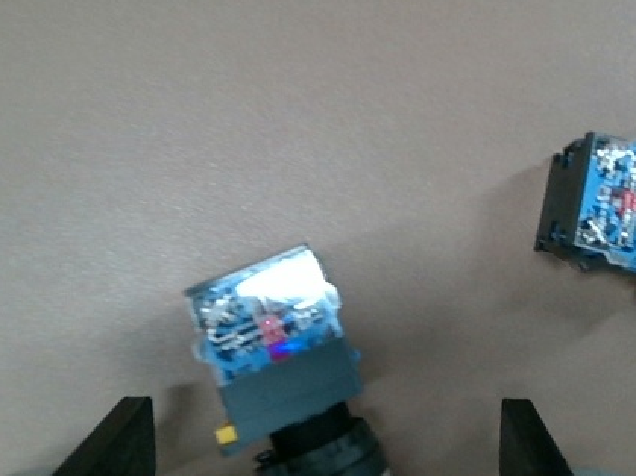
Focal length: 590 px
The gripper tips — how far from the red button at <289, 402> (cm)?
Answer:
2
